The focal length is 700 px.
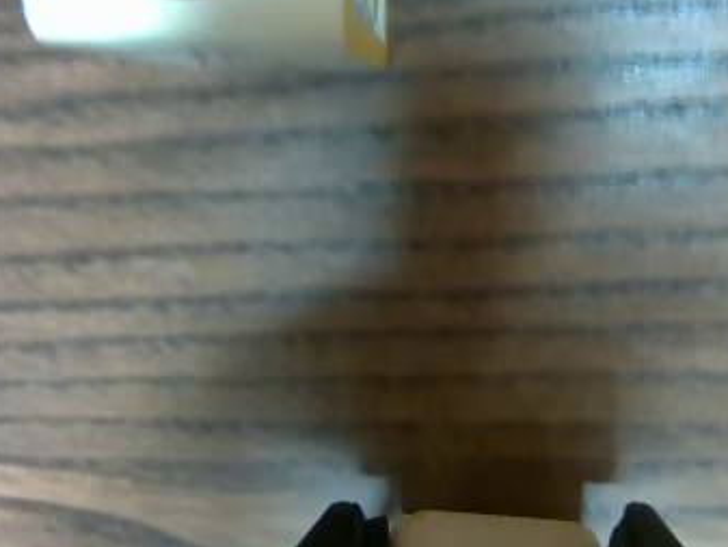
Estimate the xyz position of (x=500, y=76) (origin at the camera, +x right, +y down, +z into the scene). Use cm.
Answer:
(1.8, -2.6, 9.3)

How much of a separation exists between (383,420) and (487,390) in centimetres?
1.6

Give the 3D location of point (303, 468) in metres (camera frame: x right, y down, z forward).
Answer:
(-0.009, 0.030, 0.110)

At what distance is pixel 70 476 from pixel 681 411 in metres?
0.095

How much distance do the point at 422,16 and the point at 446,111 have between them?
0.041 ft

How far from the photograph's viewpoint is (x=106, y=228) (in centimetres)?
10.7

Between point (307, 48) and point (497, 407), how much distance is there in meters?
0.059

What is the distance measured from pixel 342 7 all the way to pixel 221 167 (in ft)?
0.135

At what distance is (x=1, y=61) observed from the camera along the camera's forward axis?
0.343 feet

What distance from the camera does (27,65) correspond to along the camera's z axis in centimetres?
10.4

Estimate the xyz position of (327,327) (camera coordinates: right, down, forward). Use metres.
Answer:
(-0.005, 0.008, 0.105)

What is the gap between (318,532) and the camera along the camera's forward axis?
8.5cm

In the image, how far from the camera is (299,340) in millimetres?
106

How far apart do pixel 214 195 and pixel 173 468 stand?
0.043m

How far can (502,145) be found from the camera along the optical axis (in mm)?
95

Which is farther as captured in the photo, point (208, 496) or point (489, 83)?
point (208, 496)

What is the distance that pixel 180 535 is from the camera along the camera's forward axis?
0.381 ft

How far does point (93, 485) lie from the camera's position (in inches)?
4.60

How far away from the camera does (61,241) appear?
0.109m
